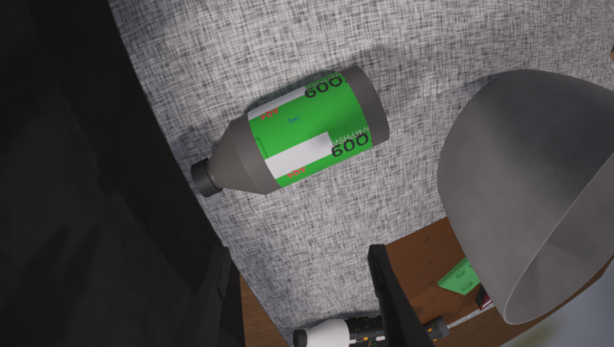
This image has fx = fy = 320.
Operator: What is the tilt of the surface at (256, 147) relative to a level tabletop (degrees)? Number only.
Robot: 34
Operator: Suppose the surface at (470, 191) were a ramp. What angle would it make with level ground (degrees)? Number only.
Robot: 84
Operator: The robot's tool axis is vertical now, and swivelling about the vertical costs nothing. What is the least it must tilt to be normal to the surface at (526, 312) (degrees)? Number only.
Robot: 90
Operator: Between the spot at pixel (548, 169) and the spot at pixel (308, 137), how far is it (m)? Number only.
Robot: 0.18
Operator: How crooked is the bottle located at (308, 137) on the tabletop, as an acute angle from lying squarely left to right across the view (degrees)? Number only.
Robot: 22
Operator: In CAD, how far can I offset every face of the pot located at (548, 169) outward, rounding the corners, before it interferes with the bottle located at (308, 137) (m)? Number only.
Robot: 0.09
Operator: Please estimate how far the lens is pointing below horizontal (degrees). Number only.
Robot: 55
